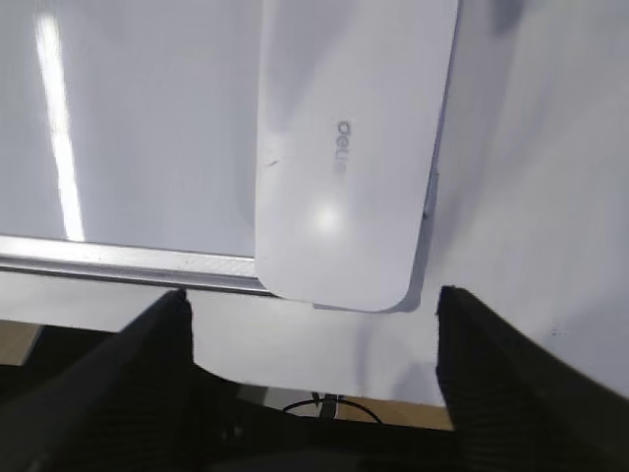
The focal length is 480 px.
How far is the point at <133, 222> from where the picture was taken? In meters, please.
0.243 meters
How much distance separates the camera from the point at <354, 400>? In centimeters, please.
27.4 centimeters
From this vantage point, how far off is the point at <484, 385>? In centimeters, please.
9.3 centimeters
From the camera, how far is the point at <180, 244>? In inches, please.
9.6 inches
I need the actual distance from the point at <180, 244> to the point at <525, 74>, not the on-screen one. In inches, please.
6.9 inches
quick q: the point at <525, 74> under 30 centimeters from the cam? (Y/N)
Y
